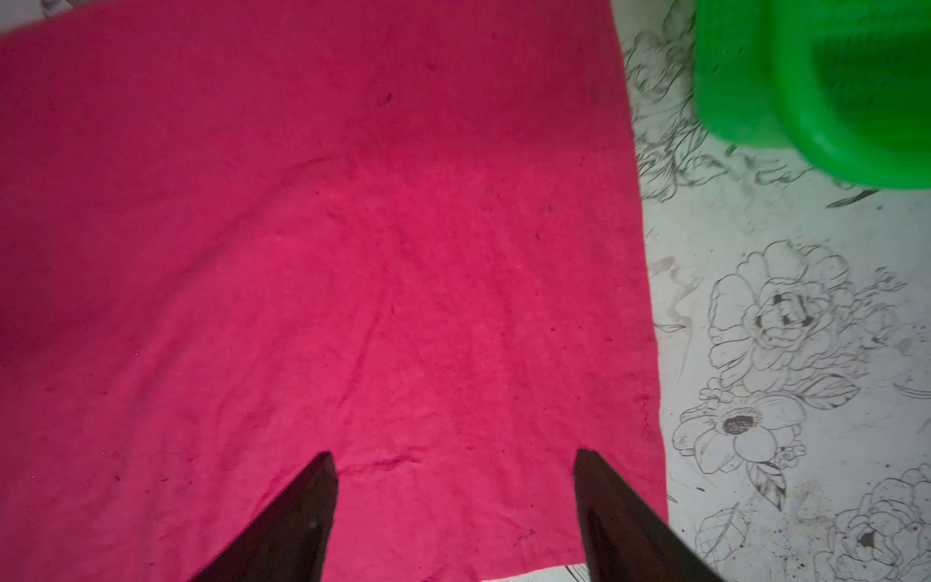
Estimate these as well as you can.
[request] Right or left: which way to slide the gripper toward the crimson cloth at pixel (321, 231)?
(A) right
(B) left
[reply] B
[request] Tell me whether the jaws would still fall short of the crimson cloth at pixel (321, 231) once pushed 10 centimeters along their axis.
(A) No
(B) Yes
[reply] B
